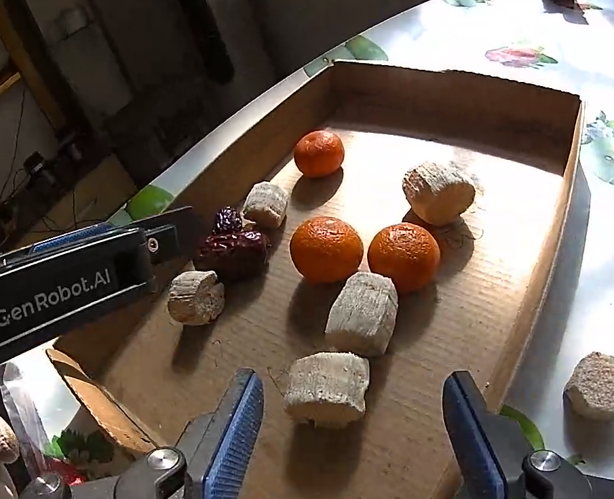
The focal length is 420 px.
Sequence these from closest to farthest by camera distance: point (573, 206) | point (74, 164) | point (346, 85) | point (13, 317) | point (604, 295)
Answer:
point (13, 317), point (604, 295), point (573, 206), point (346, 85), point (74, 164)

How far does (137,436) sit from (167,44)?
191.0 cm

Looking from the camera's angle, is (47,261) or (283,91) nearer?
(47,261)

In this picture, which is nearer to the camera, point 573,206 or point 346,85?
point 573,206

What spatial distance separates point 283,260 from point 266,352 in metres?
0.06

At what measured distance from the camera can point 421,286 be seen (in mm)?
186

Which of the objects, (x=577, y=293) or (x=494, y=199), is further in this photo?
(x=494, y=199)

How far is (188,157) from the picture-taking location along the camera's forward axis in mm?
313

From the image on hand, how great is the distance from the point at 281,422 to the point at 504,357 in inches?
3.95

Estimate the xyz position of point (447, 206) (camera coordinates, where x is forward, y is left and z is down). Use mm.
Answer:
(203, -71, -22)

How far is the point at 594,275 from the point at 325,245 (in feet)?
0.45

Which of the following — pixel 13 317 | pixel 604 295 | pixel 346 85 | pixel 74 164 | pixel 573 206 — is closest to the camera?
pixel 13 317

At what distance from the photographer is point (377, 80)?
0.995 ft

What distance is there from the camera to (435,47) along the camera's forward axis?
386 mm

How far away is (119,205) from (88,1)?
936 millimetres

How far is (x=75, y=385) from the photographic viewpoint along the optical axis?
0.17m

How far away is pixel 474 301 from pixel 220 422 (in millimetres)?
135

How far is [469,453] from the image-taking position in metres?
0.08

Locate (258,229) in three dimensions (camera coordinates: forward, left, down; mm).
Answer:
(255, 30, -12)

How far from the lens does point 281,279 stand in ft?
0.74

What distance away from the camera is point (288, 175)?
0.29 meters

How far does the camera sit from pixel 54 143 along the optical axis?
163.9 cm

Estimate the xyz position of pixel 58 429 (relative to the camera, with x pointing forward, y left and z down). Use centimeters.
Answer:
(19.8, 15.0, 10.3)
